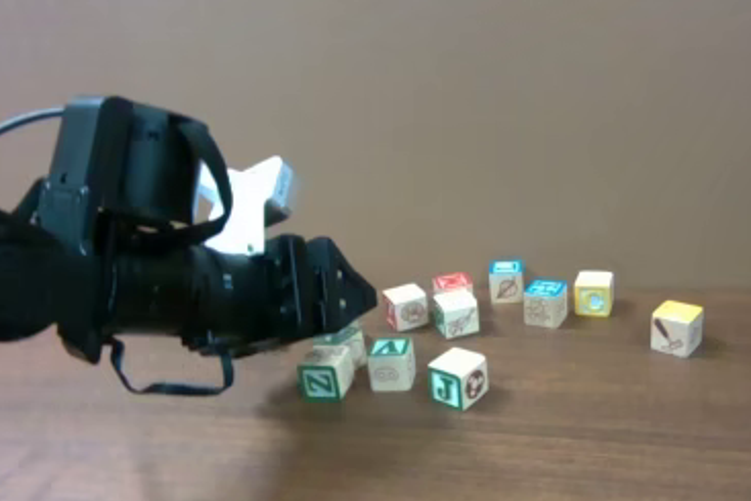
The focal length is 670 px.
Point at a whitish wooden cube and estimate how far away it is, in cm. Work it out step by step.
Position in the image: (457, 373)
Endpoints: (458, 348), (458, 407)
Apparent size = 407 - 348 = 59 px
True size: about 4.2 cm
Depth = focal length * true size / apparent size = 670 * 4.2 / 59 = 47.7 cm
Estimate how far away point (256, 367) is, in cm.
54.6
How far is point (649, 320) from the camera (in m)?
0.563
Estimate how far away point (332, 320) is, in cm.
44.0
